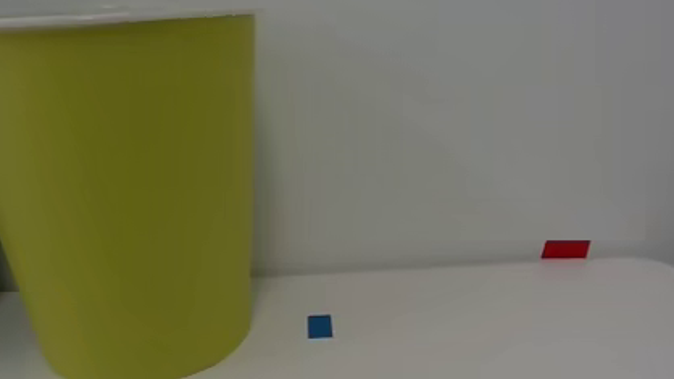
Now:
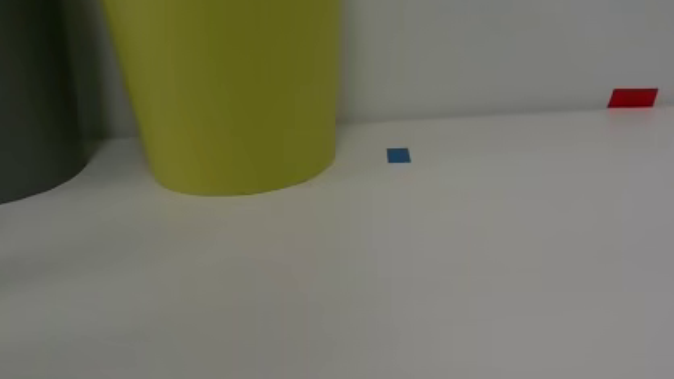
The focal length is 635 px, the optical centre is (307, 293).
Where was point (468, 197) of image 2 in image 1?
out of view
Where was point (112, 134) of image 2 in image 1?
[10, 287]
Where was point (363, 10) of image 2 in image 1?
[284, 163]
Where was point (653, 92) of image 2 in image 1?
[586, 244]
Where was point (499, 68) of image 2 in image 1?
[428, 220]
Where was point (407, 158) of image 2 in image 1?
[329, 331]
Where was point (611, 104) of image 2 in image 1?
[544, 255]
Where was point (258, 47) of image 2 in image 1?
[158, 234]
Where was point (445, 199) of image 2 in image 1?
out of view
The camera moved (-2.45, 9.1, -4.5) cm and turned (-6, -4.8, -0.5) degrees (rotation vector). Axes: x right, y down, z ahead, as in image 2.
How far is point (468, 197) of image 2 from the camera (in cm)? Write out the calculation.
In image 1: out of view, so can't triangulate
Depth by eye ~ 45.8 cm
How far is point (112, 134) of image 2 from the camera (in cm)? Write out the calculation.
In image 1: (10, 287)
Lens distortion: small
Corrected for the turn = (10, 287) rotated by (6, 4.8, 0.5) degrees = (71, 219)
Disparity in y = 219 - 134 = 85 px
Pixels from centre = 219 - 293 = -74 px
Depth = (focal length * move down - pixels from centre * move ahead) / disparity = (635 * 9.1 - (-74) * (-4.5)) / 85 = (5778.5 - 333) / 85 = 5445.5 / 85 = 64.1 cm
